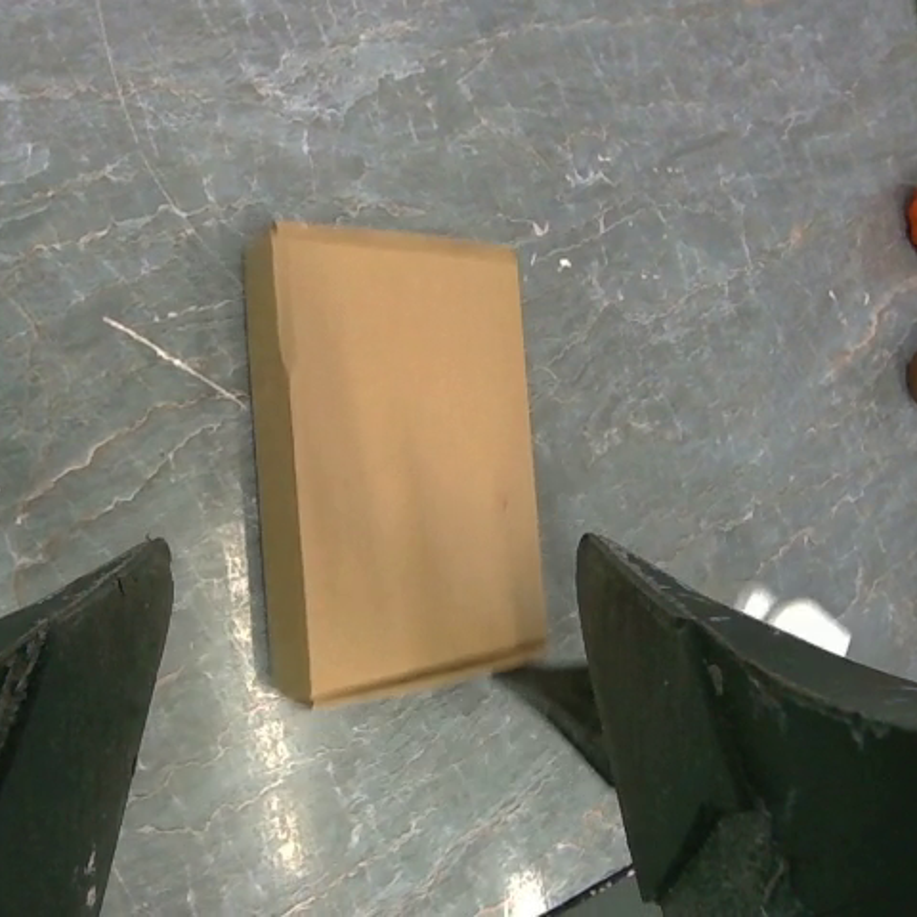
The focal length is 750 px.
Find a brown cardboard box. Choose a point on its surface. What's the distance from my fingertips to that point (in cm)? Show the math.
Where the fingertips would meet: pixel (370, 558), depth ~ 14.9 cm
Brown cardboard box: pixel (384, 335), depth ~ 33.3 cm
Forward = object depth - fingertip depth = 33.3 - 14.9 = 18.4 cm
Right of the fingertips ~ 0.3 cm
Down from the fingertips ~ -7.5 cm
Straight-line distance = sqrt(forward**2 + right**2 + down**2) = sqrt(18.4**2 + 0.3**2 + (-7.5)**2) = 19.9 cm
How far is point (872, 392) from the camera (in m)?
0.577
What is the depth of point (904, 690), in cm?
7.7
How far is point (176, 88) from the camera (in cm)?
32.3
